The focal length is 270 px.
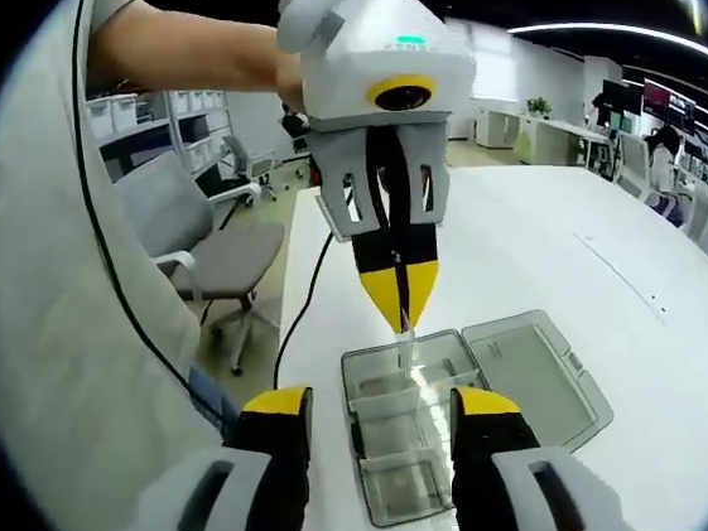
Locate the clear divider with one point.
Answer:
(407, 346)

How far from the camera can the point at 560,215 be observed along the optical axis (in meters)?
0.486

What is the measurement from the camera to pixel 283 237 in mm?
1117

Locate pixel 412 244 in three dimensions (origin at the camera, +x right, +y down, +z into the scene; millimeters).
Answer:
(33, -12, 150)

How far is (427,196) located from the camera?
0.151m

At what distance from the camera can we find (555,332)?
22.8cm

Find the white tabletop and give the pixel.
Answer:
[627,291]

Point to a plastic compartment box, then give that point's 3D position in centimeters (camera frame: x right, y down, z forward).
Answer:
(408, 430), at (4.8, 15.4, 20.9)

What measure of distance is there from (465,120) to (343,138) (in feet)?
16.844

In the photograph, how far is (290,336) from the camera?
0.326 metres

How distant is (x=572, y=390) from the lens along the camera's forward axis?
18.3cm

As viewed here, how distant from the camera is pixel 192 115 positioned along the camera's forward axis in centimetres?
216.2

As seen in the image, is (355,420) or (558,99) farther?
(558,99)

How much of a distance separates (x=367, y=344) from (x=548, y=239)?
40.7 centimetres

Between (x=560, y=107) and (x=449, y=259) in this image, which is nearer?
(x=449, y=259)

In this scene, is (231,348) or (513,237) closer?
(513,237)

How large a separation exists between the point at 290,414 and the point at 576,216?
709mm

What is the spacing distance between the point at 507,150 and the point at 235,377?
5.002 m

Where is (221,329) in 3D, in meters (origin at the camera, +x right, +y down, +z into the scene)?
(-0.787, 0.374, 1.402)

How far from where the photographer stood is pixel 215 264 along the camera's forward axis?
3.314 feet
